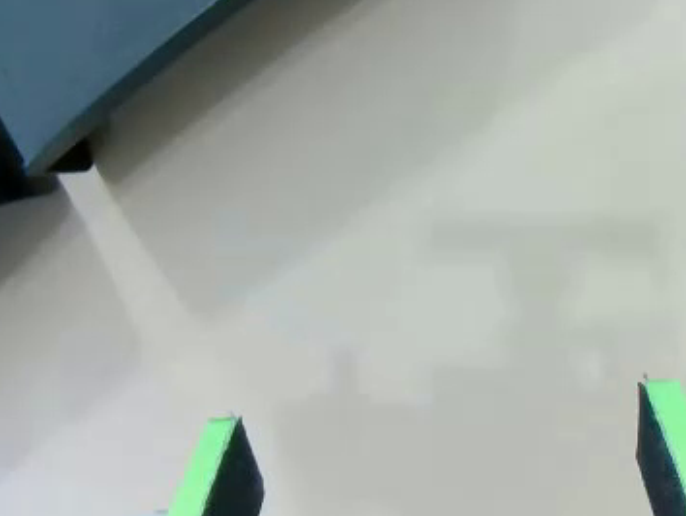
**Question:** Is the surface at (161, 379) further back in the scene than the surface at (632, 39)?
(A) No
(B) Yes
**Answer:** (B)

**Question:** Is the separation between the surface at (262, 348) and the camera under 600 mm?
(A) No
(B) Yes
**Answer:** (B)

**Question:** How far off is the surface at (347, 194) from whoever took this picture?
(A) 102 mm
(B) 410 mm
(C) 162 mm
(D) 258 mm
**Answer:** (D)

**Question:** What distance is the surface at (250, 284) from the camera at?
(A) 141 mm
(B) 40 mm
(C) 267 mm
(D) 75 mm
**Answer:** (C)

